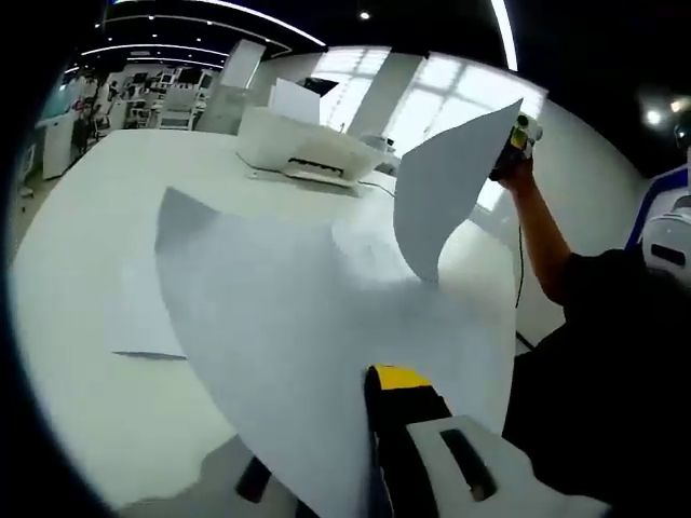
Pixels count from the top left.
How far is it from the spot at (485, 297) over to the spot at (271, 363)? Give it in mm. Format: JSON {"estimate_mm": 431}
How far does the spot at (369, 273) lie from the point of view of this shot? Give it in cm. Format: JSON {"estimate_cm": 30.3}
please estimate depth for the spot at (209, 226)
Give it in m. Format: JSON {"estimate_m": 0.227}
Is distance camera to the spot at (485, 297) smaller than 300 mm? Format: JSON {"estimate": false}
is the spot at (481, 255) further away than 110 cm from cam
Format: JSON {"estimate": false}
